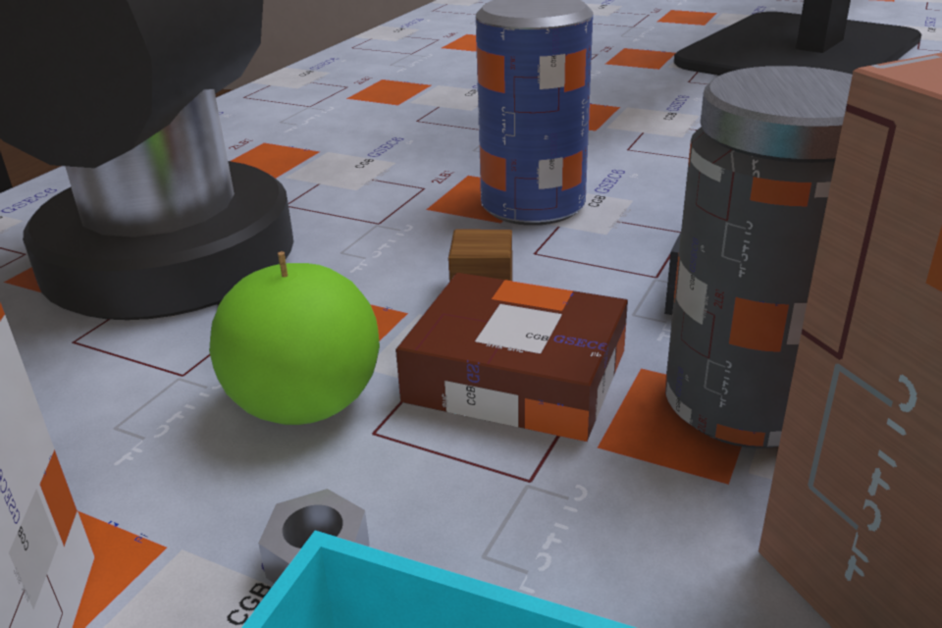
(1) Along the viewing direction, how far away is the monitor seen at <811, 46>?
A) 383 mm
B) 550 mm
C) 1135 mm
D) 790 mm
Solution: D
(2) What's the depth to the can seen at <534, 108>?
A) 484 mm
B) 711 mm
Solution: A
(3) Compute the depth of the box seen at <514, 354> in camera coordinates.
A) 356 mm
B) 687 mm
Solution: A
